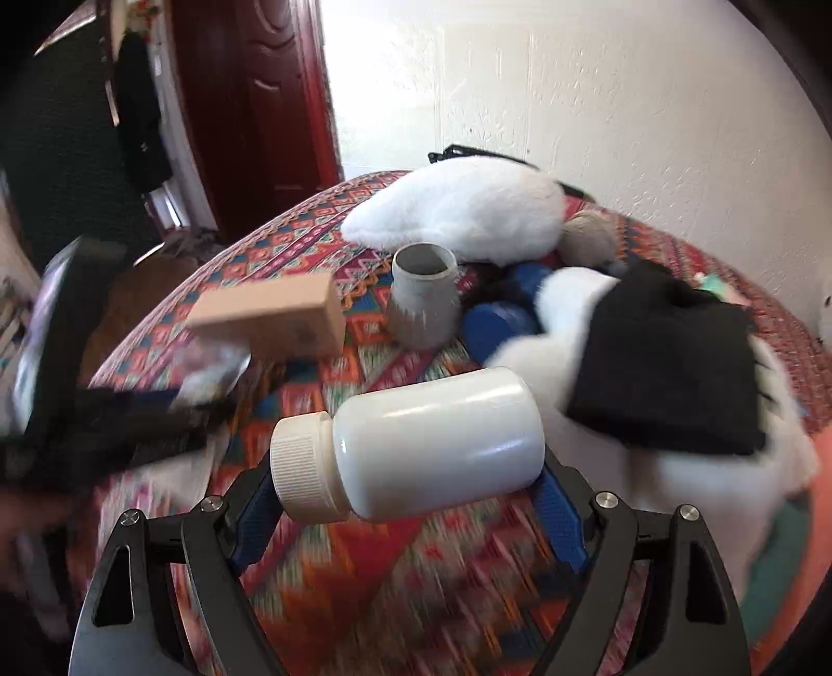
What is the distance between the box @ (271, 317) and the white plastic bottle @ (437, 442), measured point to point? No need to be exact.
~7 inches
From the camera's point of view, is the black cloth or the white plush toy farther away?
the white plush toy
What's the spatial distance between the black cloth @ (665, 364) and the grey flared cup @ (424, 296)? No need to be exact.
~6 inches
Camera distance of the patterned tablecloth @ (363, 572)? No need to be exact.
~6 inches
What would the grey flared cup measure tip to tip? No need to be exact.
~3 inches
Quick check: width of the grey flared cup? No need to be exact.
~2 inches
